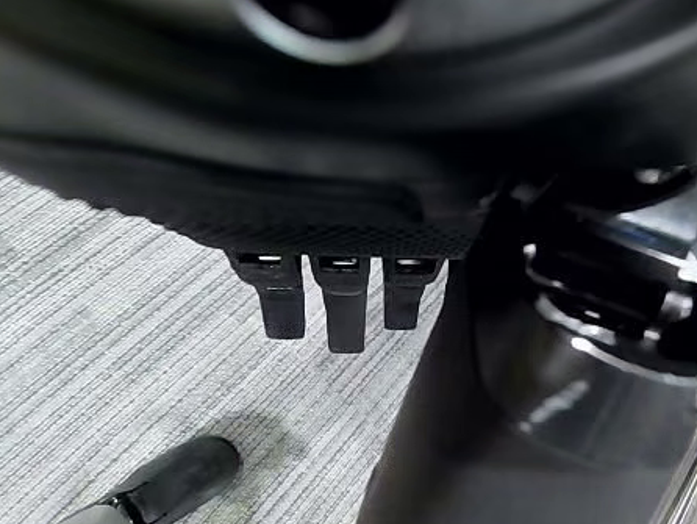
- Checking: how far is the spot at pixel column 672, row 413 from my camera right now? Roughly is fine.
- 0.05 m
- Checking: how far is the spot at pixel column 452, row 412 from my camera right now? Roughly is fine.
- 0.07 m
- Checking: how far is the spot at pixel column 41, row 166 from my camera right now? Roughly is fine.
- 0.07 m
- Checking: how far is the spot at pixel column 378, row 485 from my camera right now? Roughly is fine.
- 0.09 m
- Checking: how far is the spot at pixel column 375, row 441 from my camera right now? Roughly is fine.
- 0.62 m
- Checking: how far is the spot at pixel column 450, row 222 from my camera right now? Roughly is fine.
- 0.07 m
